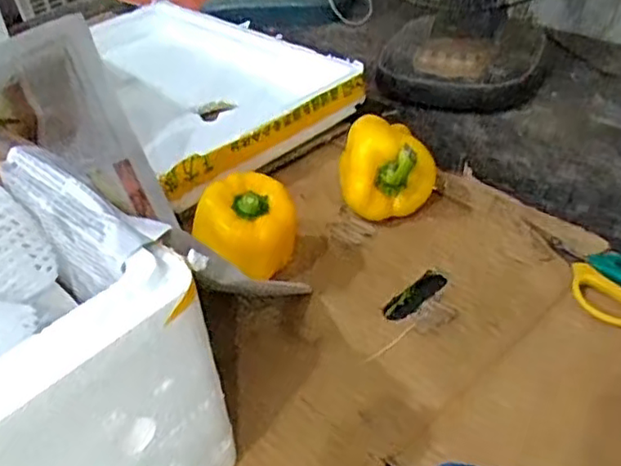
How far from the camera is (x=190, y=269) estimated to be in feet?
1.13

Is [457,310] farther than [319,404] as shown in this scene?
Yes

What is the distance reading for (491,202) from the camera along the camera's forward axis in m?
0.61

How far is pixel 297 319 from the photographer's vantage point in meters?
0.53

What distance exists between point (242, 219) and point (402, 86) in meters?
0.34

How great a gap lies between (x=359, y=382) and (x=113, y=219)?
21.9cm

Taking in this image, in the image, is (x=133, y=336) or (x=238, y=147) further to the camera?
(x=238, y=147)

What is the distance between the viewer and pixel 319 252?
58.5cm

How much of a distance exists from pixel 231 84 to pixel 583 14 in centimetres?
42.3

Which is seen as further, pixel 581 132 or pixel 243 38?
pixel 243 38

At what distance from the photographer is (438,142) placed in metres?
0.69

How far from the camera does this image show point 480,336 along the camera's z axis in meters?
0.50

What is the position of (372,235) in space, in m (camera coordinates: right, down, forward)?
(0.057, 0.002, 0.599)

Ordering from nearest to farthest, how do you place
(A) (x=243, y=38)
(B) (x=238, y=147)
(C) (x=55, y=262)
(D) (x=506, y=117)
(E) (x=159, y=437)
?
(E) (x=159, y=437)
(C) (x=55, y=262)
(B) (x=238, y=147)
(D) (x=506, y=117)
(A) (x=243, y=38)

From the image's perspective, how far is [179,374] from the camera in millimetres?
353

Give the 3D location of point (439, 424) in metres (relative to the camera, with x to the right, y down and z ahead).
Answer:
(0.087, 0.130, 0.440)

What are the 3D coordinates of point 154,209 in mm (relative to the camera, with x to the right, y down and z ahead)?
(-143, -21, 597)

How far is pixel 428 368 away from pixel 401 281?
0.10m

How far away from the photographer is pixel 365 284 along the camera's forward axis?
554mm

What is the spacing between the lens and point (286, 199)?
0.53 metres

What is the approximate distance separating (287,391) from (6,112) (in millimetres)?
315

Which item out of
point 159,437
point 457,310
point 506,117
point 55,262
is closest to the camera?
point 159,437

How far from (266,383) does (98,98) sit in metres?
0.30
